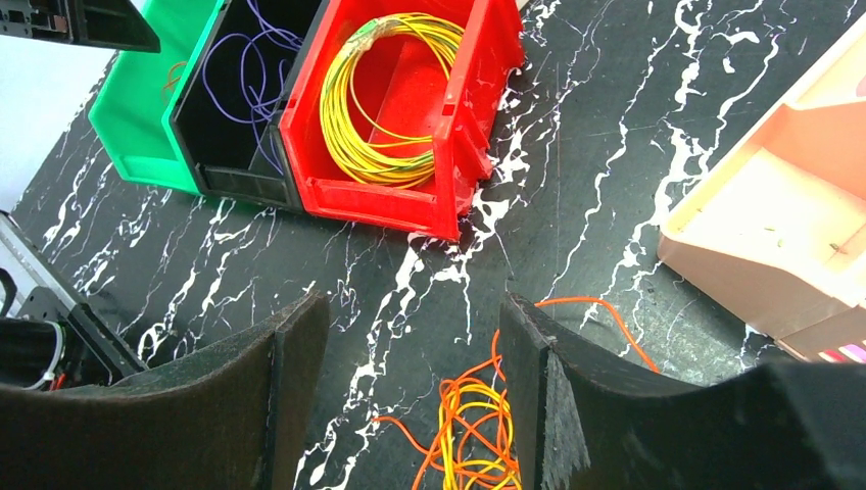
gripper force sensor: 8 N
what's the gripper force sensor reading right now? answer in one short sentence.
the gripper force sensor reads 8 N.
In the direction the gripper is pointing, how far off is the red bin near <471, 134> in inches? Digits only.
5.3
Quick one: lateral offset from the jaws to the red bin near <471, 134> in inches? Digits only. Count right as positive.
1.2
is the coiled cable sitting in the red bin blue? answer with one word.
no
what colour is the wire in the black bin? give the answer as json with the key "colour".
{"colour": "purple"}
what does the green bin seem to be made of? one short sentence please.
it seems to be made of plastic.
